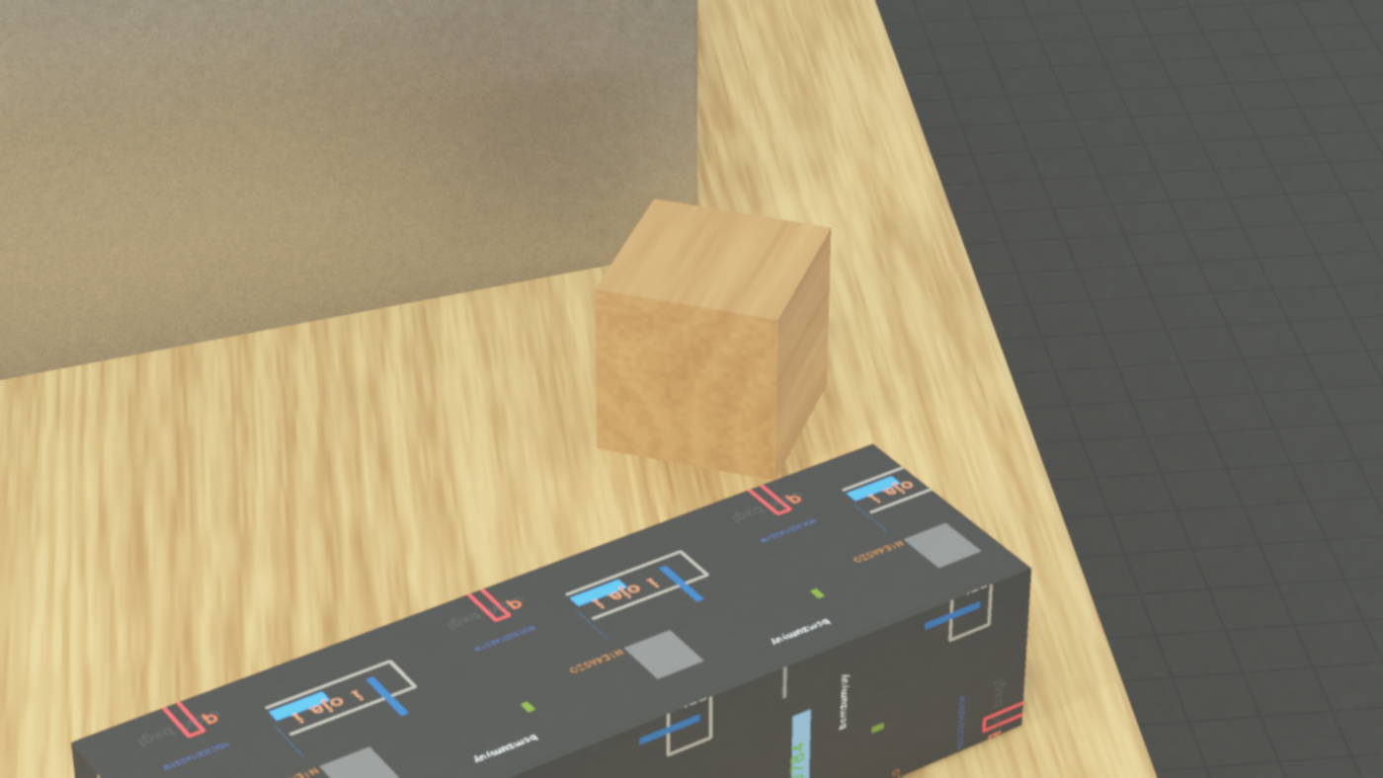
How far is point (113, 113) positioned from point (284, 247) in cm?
5.5

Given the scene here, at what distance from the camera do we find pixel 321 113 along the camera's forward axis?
846 millimetres

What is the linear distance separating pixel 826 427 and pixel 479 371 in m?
0.081

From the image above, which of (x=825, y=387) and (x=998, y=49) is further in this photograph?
(x=998, y=49)

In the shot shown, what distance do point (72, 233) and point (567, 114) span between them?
4.58 inches

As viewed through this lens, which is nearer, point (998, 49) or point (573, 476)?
point (573, 476)

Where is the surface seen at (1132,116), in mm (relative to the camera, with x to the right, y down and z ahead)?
(310, -191, 2665)

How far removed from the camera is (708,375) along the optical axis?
0.809 m

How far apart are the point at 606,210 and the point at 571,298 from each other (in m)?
0.023

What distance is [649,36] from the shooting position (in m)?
0.866

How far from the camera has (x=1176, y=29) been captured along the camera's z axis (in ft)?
9.116

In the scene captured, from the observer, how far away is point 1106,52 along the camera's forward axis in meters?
2.747

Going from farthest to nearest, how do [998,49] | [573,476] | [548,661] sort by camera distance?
[998,49]
[573,476]
[548,661]

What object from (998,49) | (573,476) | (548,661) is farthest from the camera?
(998,49)

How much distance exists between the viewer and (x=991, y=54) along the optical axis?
9.001 ft

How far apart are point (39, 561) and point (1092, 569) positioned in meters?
1.458

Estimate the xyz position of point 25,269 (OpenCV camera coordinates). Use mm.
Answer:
(-148, -27, 839)

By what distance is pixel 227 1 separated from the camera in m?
0.823

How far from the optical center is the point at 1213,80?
8.895 feet

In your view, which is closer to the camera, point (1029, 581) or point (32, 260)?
point (1029, 581)

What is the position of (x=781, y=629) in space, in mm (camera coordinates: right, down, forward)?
(17, 45, 706)

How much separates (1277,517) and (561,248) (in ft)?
4.641

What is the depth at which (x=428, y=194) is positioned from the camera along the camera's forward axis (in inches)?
34.12
